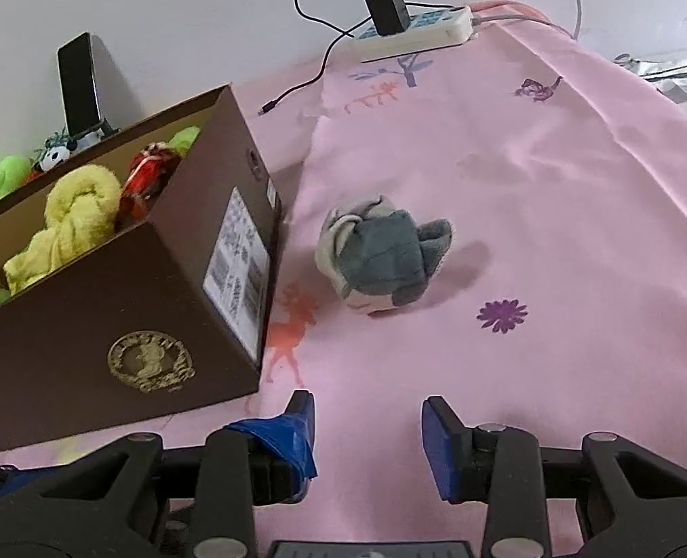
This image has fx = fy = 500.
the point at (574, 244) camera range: 260 millimeters
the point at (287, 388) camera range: 239 millimeters
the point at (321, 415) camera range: 230 millimeters
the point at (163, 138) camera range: 374 millimeters
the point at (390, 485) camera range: 192 millimeters
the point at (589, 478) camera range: 76 millimeters
